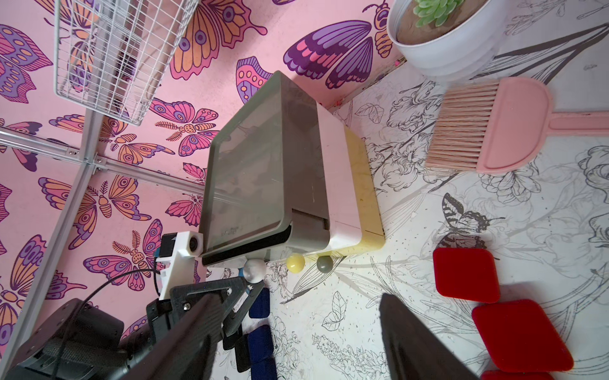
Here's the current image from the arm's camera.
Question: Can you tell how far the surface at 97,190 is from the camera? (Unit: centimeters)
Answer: 67.1

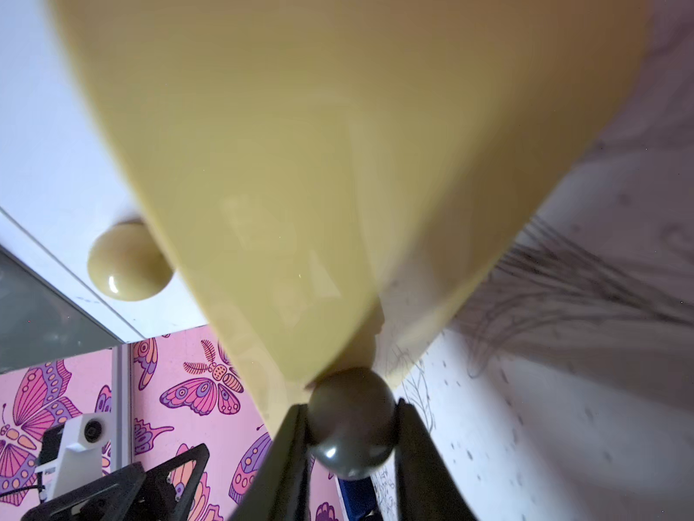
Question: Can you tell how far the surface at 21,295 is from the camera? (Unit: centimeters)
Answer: 13.1

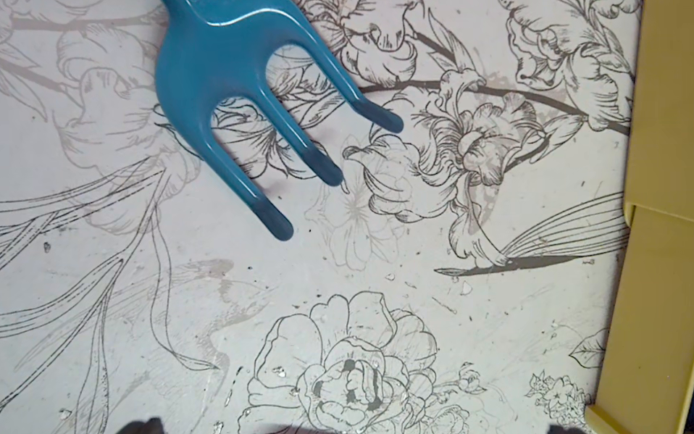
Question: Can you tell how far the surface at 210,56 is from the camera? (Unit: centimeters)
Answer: 19.6

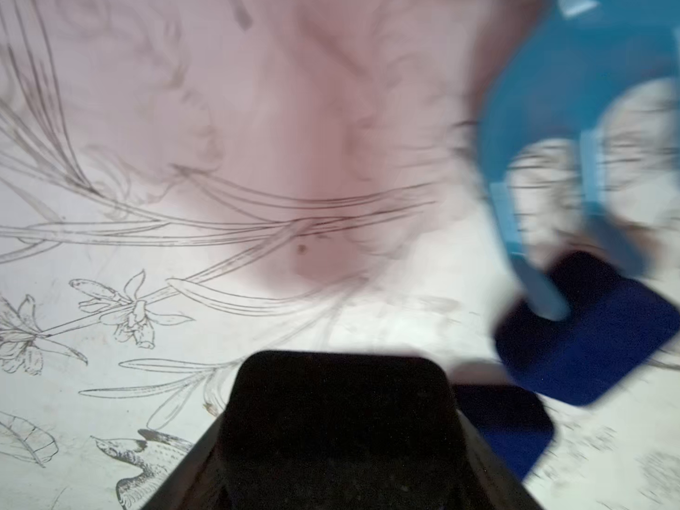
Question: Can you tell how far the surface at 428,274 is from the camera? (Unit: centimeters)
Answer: 13.4

